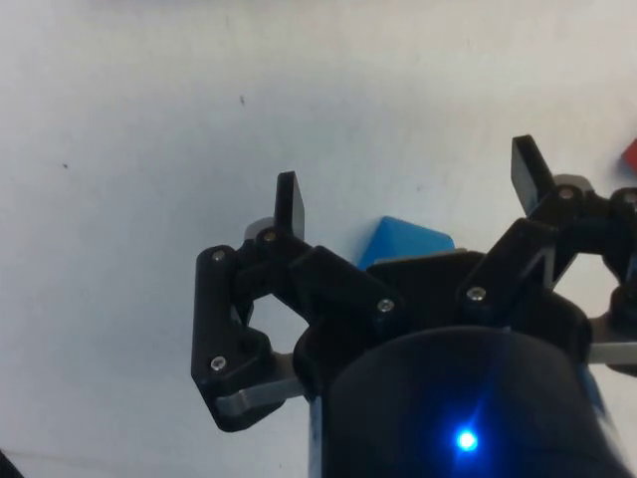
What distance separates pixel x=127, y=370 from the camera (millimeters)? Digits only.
474
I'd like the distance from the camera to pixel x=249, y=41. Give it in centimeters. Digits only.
32
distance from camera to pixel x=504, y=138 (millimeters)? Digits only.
360
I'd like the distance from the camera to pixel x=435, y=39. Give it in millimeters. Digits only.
321
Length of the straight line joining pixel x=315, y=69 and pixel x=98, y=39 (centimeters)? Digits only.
11
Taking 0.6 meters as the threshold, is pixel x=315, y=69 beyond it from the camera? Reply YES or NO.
NO
